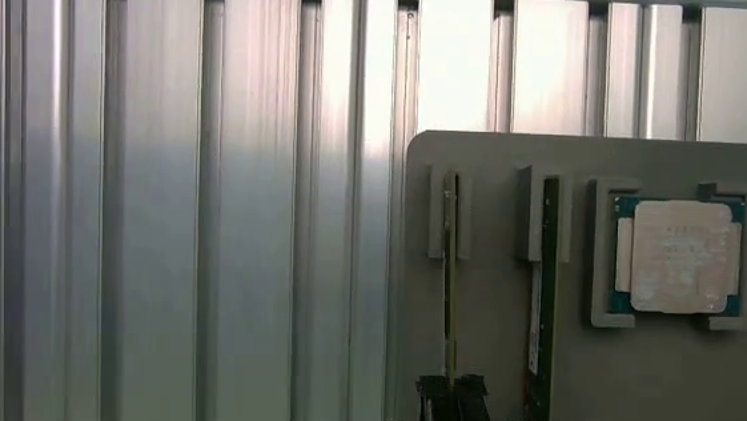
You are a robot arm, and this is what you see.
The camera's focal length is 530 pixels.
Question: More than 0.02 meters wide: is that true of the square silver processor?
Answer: yep

